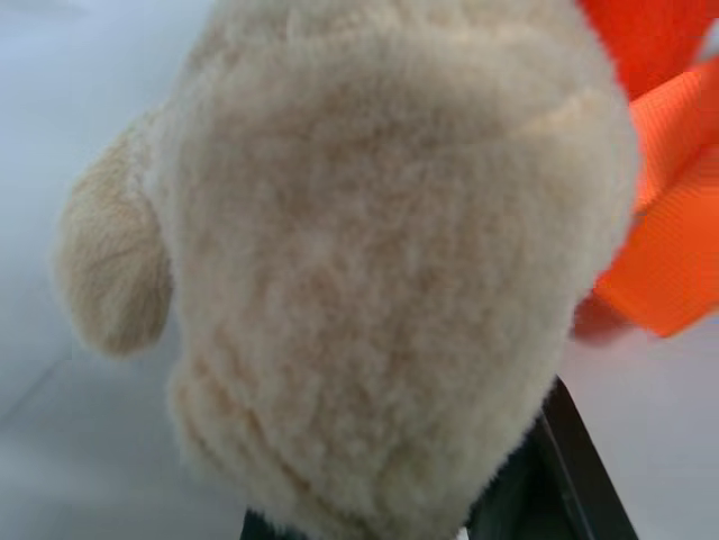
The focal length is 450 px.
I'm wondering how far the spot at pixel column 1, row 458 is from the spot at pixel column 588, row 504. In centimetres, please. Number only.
13.5
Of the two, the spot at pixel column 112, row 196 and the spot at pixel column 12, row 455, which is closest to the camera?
spot at pixel column 112, row 196
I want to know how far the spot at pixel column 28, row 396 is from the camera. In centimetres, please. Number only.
12.1
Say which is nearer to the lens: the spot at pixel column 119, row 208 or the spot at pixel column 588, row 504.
spot at pixel column 588, row 504
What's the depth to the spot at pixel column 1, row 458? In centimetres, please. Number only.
11.2
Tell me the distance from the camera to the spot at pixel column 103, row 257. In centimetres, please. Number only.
8.3
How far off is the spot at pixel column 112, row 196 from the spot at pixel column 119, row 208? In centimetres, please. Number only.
0.4
